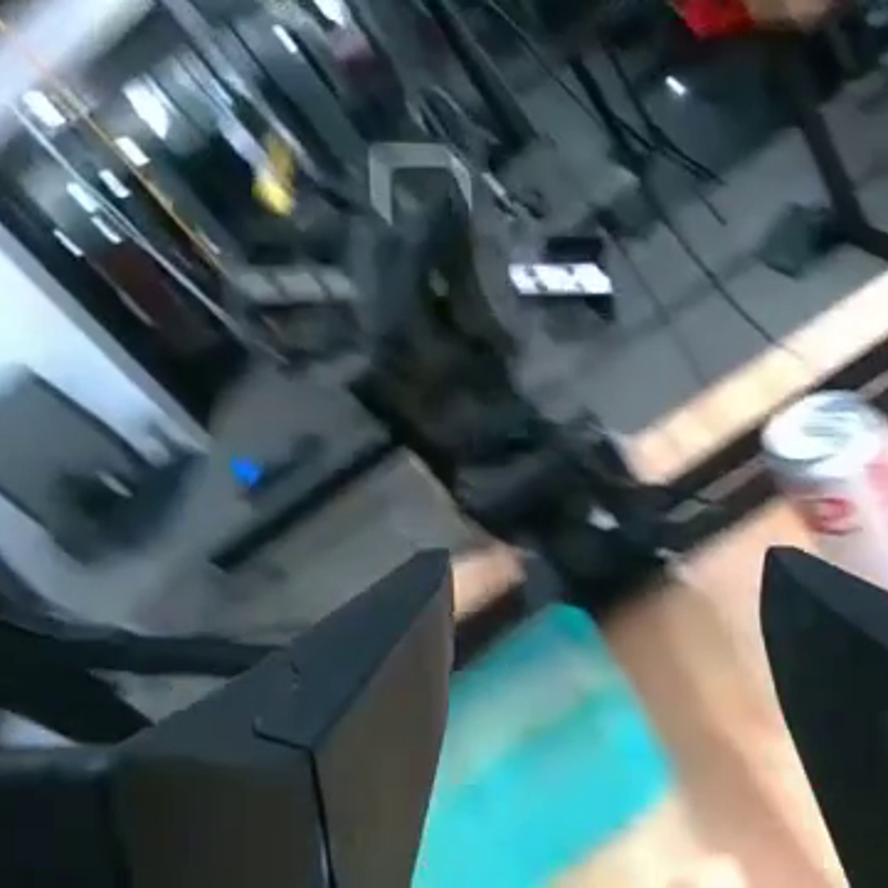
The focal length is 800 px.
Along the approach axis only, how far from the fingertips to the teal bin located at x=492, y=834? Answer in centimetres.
23.8

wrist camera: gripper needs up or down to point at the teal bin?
down

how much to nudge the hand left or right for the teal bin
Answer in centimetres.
left 3.9

